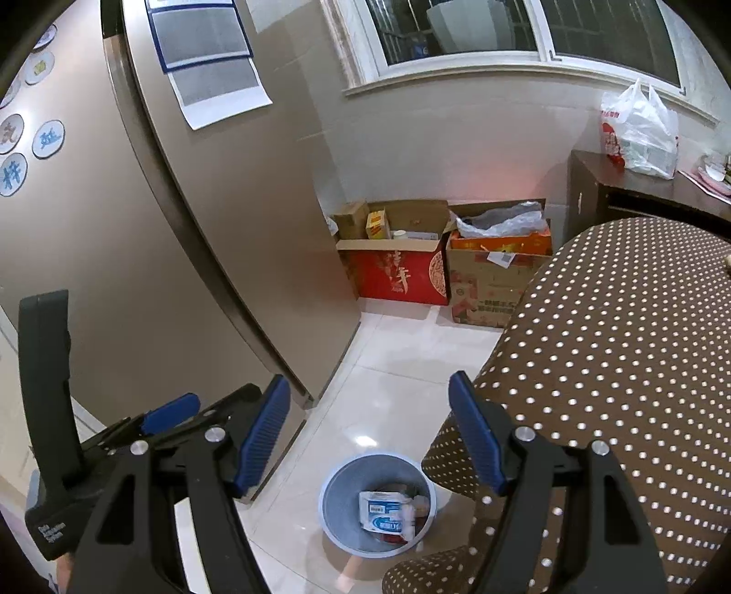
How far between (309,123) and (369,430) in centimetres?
126.9

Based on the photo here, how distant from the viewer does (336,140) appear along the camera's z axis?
3.545 feet

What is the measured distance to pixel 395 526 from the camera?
549 mm

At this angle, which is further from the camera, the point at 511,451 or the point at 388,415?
the point at 388,415

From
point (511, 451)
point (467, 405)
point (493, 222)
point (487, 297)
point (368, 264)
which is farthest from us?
point (368, 264)

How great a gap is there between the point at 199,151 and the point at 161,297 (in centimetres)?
33.0

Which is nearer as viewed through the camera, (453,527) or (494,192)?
(453,527)

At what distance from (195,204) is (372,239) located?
0.728 meters

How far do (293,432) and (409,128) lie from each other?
3.888ft

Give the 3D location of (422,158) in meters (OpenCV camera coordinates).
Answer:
(0.221, -0.582, 0.992)

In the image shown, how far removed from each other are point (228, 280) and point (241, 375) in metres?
0.249

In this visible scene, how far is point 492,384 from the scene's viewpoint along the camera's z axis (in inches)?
5.79

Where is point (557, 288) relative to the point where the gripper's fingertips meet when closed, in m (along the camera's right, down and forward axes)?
(0.146, -0.050, 0.052)

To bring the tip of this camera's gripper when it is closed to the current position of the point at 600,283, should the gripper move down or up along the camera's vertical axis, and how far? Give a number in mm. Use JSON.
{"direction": "up", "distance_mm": 54}

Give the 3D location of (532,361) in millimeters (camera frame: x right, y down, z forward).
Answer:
(99, 33, 145)

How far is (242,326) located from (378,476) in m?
0.531

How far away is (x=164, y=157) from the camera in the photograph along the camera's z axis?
405mm

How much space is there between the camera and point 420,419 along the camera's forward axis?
83.8 cm

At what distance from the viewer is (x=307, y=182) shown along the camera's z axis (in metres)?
0.826

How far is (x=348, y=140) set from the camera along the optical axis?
1063 mm

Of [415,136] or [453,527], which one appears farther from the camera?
[415,136]

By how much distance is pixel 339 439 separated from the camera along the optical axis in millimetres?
854

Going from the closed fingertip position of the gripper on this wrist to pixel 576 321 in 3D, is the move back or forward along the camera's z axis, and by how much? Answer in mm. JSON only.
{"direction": "forward", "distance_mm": 24}

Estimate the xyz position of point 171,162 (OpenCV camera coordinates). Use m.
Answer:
(-0.402, -0.293, 0.418)

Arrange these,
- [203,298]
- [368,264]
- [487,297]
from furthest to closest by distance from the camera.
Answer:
1. [368,264]
2. [487,297]
3. [203,298]

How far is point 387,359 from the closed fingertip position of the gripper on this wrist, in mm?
944

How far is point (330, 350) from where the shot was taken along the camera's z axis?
3.366 ft
